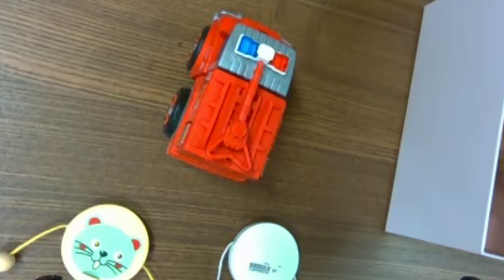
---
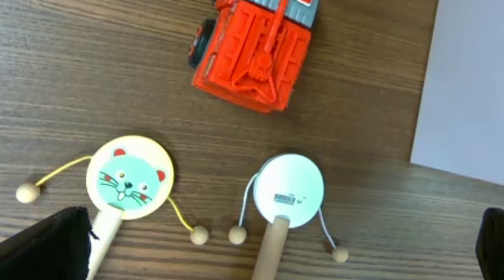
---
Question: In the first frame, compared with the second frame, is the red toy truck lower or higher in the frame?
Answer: Lower

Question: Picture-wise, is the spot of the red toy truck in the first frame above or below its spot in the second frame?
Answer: Below

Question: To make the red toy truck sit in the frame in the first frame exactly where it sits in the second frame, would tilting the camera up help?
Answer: No

